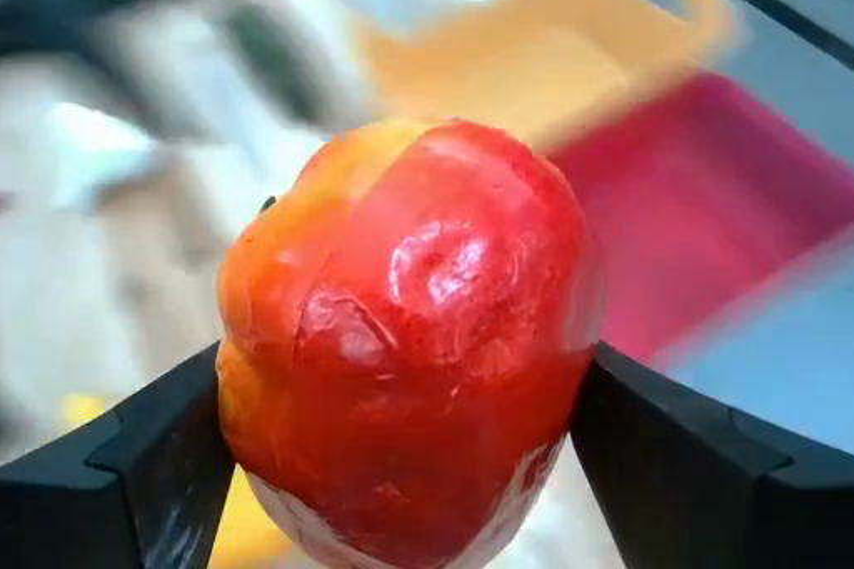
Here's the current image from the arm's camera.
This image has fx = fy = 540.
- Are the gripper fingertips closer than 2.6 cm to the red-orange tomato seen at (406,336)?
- no
